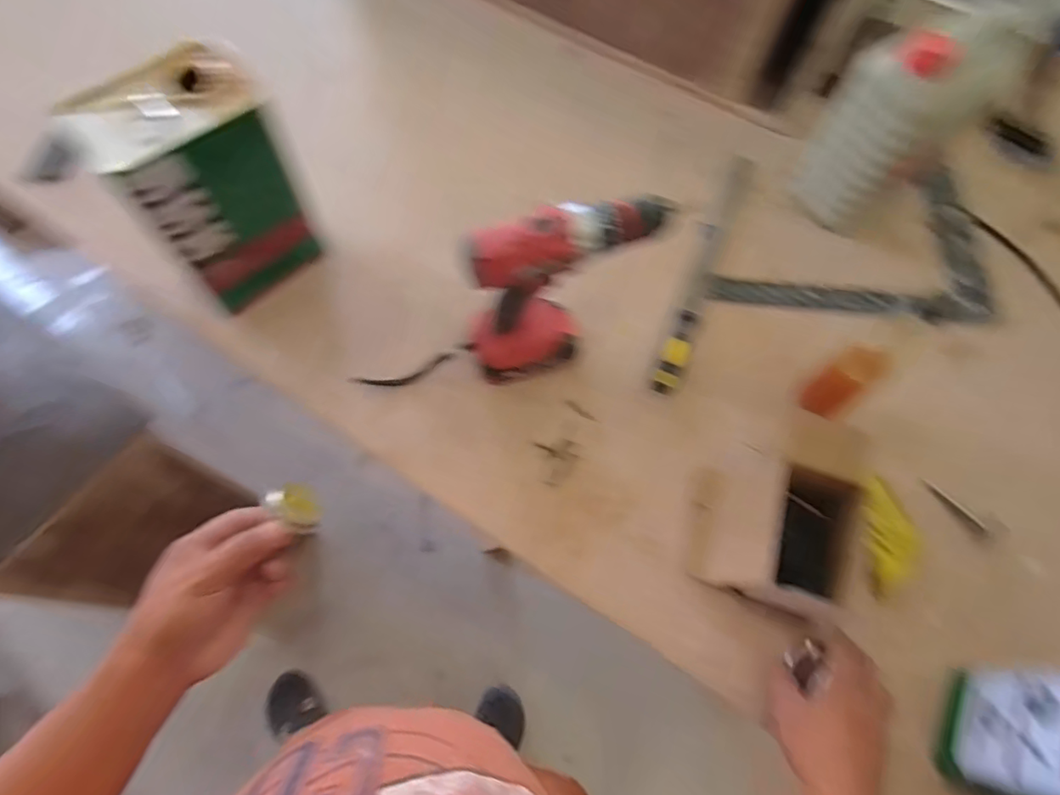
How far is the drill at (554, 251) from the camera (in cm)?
57.4
